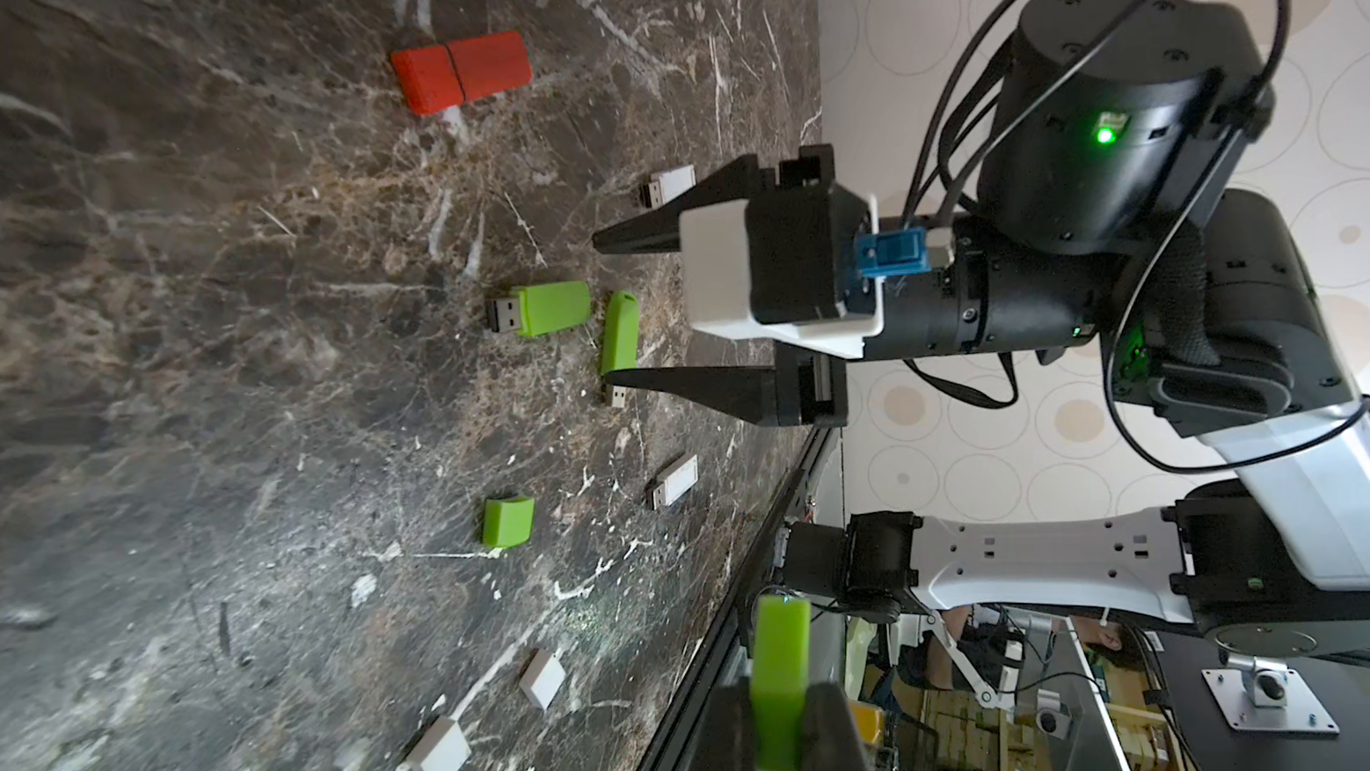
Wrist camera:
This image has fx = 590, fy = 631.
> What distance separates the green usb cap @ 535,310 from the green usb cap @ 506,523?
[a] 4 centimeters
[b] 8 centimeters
[b]
